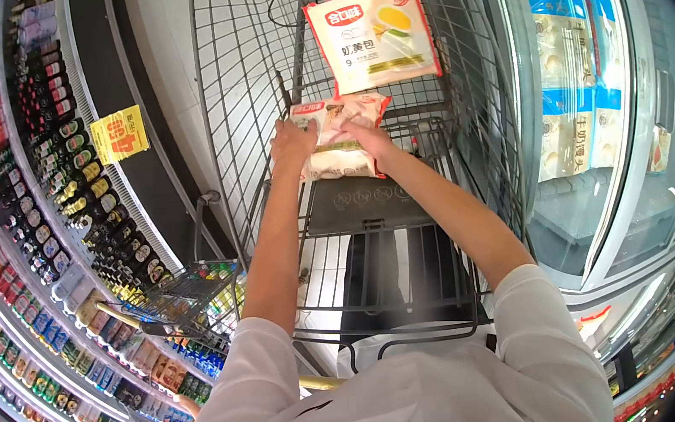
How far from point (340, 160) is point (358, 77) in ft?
0.614

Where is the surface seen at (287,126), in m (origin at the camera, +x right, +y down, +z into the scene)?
(-0.100, -0.172, 0.500)

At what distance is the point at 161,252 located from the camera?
1156 millimetres

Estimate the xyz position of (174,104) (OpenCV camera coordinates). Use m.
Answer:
(-0.837, -0.546, 1.066)

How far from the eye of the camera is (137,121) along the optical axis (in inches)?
32.81

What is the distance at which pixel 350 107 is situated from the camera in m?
0.505

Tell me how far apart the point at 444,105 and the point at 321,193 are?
15.36 inches

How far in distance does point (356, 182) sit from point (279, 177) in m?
0.178

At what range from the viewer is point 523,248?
25.6cm

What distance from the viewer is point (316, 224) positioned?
1.658ft

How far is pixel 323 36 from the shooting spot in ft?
1.465

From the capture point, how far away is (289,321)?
0.333 meters

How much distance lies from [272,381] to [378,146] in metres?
0.376

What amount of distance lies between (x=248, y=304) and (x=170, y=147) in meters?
1.274

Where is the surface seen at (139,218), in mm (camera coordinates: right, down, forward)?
(-1000, 52, 1033)

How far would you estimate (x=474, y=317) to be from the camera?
31.0 cm

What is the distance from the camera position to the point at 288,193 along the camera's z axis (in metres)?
0.388

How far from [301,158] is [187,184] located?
3.711 ft
